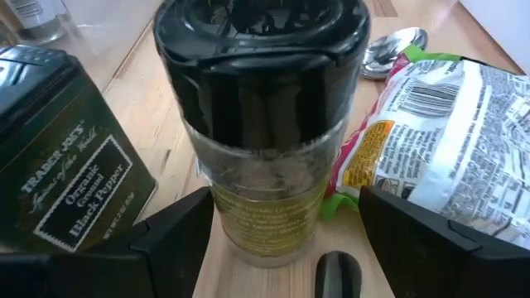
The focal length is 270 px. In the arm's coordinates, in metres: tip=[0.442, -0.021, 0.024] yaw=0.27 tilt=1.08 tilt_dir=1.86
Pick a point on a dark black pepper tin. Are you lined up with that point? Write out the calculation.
Dark black pepper tin: at (67, 157)
Going straight down, the gripper lands at: (291, 198)
Offset right in the picture ≈ -0.077 m
Offset up in the picture ≈ -0.001 m
Picture right, in the arm's axes = (cos(yaw), sin(yaw)) = (cos(0.27), sin(0.27)) = (0.964, 0.267)
Picture up, in the arm's axes = (-sin(yaw), cos(yaw)) = (-0.267, 0.964)
Move = offset right × picture right + offset up × picture up = -0.077 × (0.964, 0.267) + (-0.001) × (-0.267, 0.964) = (-0.074, -0.022) m
Goal = tip + move = (0.442, -0.021) + (-0.074, -0.022) = (0.368, -0.043) m
Distance to move = √((-0.074)² + (-0.022)²) = 0.077 m
Lined up (within 0.02 m)? 0.077 ≥ 0.02, so no
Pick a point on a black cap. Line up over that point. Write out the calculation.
Black cap: at (265, 124)
Going straight down, the gripper lands at: (291, 198)
Offset right in the picture ≈ -0.007 m
Offset up in the picture ≈ -0.019 m (as if seen from straight overhead; perspective puts the point's pixel above the landing spot)
Picture right, in the arm's axes = (cos(yaw), sin(yaw)) = (cos(0.27), sin(0.27)) = (0.964, 0.267)
Picture up, in the arm's axes = (-sin(yaw), cos(yaw)) = (-0.267, 0.964)
Move = offset right × picture right + offset up × picture up = -0.007 × (0.964, 0.267) + (-0.019) × (-0.267, 0.964) = (-0.002, -0.020) m
Goal = tip + move = (0.442, -0.021) + (-0.002, -0.020) = (0.440, -0.041) m
Distance to move = √((-0.002)² + (-0.020)²) = 0.02010 m
Already lined up (within 0.02 m)? 0.02010 ≥ 0.02, so no
